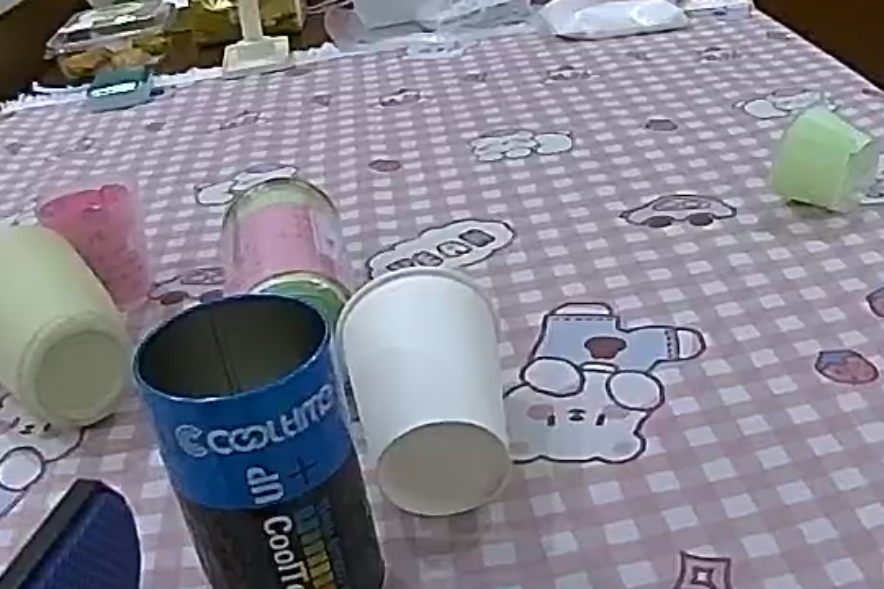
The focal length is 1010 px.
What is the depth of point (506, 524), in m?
0.387
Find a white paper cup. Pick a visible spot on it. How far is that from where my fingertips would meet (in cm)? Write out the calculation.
Where the fingertips would meet: at (544, 486), depth ≈ 12.9 cm
White paper cup: at (432, 386), depth ≈ 38.3 cm
Ahead = object depth - fingertip depth = 38.3 - 12.9 = 25.4 cm
Right of the fingertips ≈ -4.1 cm
Down from the fingertips ≈ 3.2 cm
Straight-line distance = sqrt(ahead^2 + right^2 + down^2) = sqrt(25.4^2 + (-4.1)^2 + 3.2^2) = 25.9 cm
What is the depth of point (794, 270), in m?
0.553
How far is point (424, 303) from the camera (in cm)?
41.9
